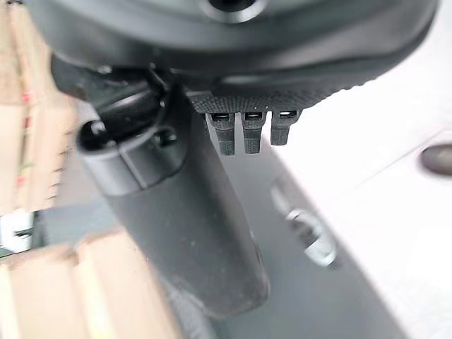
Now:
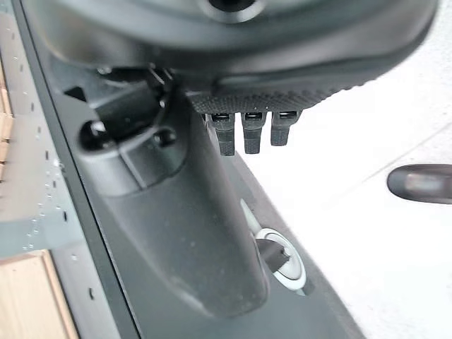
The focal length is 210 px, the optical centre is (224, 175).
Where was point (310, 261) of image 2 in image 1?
[339, 240]
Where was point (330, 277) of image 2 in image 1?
[358, 255]
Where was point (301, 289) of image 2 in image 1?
[330, 265]
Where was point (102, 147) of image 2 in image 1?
on the gripper
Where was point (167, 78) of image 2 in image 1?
on the gripper
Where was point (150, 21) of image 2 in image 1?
on the gripper
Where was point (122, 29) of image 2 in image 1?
on the gripper
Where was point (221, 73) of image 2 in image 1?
on the gripper
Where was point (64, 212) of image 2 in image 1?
hidden
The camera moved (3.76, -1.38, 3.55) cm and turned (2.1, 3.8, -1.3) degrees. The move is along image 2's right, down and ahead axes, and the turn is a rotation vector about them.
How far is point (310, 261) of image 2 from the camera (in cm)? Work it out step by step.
Same point in image 1: (339, 240)
Lens distortion: small
Corrected for the turn = (339, 240) rotated by (-2.1, -3.8, 1.3) degrees = (321, 249)
Parallax in y = 249 − 261 = -12 px
Pixels from centre = 249 − 175 = 74 px
Depth = (focal length × move down − pixels from centre × move ahead) / parallax = (210 × (-1.38) − 74 × 3.55) / (-12) = (-289.8 − 262.7) / (-12) = -552.5 / (-12) = 46.0 cm
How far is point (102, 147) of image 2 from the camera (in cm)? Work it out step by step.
Same point in image 1: it moves with the camera, so can't triangulate
Depth ≈ 5.3 cm
